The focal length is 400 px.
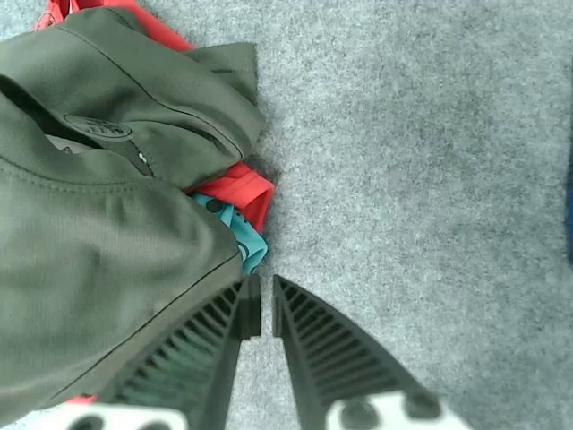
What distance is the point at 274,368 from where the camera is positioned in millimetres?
276

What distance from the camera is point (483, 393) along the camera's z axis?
260 millimetres

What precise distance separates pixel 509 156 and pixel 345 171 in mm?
101

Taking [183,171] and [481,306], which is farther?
[481,306]

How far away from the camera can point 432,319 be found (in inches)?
10.32

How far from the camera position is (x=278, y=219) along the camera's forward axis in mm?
272

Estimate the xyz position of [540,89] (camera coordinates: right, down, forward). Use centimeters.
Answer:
(15.6, -7.8, 24.8)

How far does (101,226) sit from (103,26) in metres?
0.122

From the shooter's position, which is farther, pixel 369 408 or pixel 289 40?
pixel 289 40

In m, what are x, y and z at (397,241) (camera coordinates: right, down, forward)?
(0.073, 0.017, 0.263)

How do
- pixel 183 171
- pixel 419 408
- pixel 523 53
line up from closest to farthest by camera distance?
pixel 419 408 → pixel 183 171 → pixel 523 53

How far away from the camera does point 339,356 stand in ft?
0.303

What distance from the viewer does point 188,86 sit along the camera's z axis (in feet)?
0.772

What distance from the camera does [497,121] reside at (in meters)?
0.252

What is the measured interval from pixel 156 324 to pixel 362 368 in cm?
13.0

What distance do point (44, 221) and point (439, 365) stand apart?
0.239 meters

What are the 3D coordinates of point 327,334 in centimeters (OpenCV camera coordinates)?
(1.0, 3.0, 10.1)

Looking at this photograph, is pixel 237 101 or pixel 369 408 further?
pixel 237 101

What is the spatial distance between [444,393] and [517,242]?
10.7 centimetres

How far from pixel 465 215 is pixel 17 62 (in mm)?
261

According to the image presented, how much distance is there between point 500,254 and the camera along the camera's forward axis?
0.838 feet

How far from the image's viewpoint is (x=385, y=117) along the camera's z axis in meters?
0.261

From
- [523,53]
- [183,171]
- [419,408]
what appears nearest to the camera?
[419,408]
